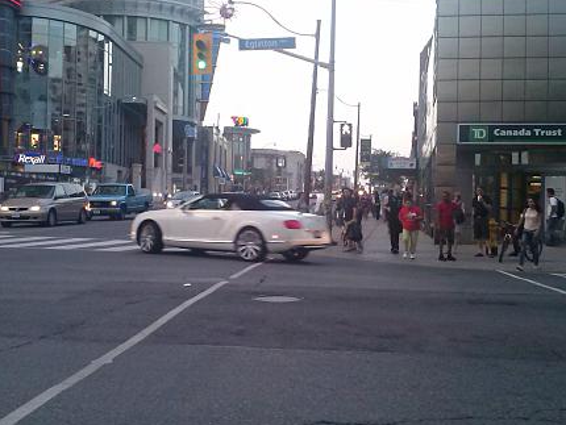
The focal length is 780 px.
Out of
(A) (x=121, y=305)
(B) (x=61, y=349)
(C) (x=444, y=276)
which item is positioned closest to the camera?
(B) (x=61, y=349)

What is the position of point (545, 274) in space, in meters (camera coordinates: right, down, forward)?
(5.75, 1.35, 17.11)

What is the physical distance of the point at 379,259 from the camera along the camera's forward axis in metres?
20.1

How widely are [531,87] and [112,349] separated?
71.1 ft

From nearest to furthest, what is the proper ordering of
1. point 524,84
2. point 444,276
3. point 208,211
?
point 444,276
point 208,211
point 524,84

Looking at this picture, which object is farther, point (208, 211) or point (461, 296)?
point (208, 211)

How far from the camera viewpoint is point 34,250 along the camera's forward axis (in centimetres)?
1875

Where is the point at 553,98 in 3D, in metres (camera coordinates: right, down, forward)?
(8.97, -3.80, 25.81)

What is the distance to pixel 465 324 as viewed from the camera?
9.31 m

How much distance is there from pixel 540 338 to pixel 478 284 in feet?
18.5

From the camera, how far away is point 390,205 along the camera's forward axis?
22.2 meters

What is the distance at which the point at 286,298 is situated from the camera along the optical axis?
11.2m

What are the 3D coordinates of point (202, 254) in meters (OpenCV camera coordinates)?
(-2.02, 1.05, 19.32)

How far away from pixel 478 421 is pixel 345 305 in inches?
207

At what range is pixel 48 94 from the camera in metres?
66.7

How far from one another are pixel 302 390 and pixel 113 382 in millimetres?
1509

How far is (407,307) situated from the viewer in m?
10.6

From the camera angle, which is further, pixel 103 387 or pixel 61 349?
pixel 61 349

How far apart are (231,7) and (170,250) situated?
8.72 metres

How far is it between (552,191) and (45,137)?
52.9 metres

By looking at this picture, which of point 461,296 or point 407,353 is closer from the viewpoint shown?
point 407,353

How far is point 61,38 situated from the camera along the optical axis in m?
67.4

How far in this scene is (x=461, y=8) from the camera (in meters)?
26.3
